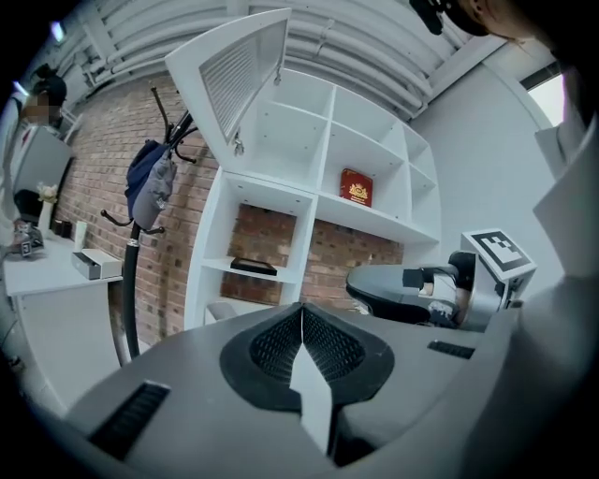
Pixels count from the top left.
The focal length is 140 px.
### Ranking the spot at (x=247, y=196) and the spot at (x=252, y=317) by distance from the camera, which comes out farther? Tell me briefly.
I think the spot at (x=247, y=196).

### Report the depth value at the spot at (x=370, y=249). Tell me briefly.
Close to 82.0 cm.

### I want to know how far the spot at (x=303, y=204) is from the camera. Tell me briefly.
It's roughly 47.5 cm from the lens.

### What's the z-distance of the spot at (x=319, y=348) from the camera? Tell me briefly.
Approximately 8.4 cm.

